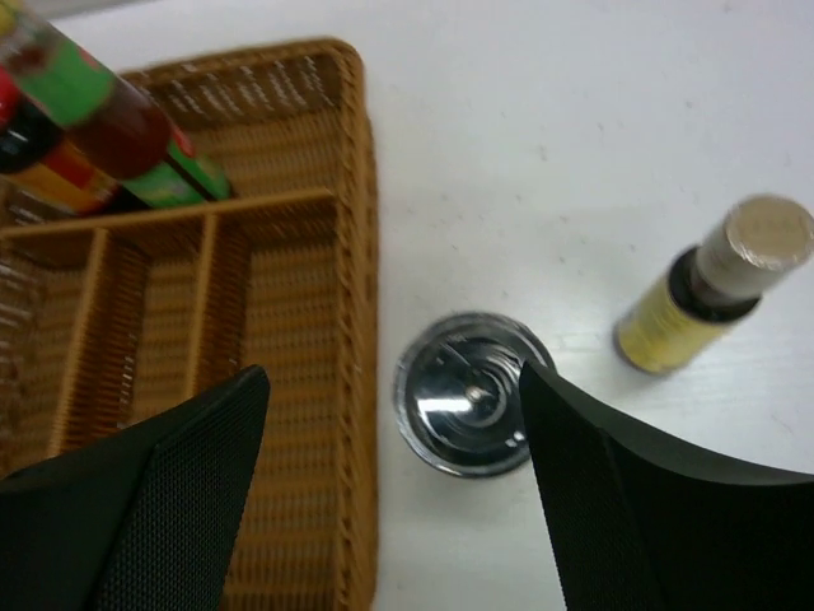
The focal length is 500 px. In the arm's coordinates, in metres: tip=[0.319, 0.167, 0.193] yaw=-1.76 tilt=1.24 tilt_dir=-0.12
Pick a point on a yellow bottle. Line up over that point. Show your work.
Yellow bottle: at (712, 290)
Spot straight below the gripper: (463, 437)
Gap right in the picture ≈ 0.111 m
Gap up in the picture ≈ 0.037 m
Picture right, in the arm's axes = (cos(yaw), sin(yaw)) = (cos(-1.76), sin(-1.76)) = (-0.188, -0.982)
Picture up, in the arm's axes = (-sin(yaw), cos(yaw)) = (0.982, -0.188)
Move = gap right * picture right + gap up * picture up = 0.111 * (-0.188, -0.982) + 0.037 * (0.982, -0.188) = (0.015, -0.116) m
Goal = tip + move = (0.319, 0.167) + (0.015, -0.116) = (0.334, 0.051) m
Distance to move = sqrt(0.015^2 + (-0.116)^2) = 0.117 m
Lined up to begin with (within 0.02 m)? 0.117 >= 0.02, so no
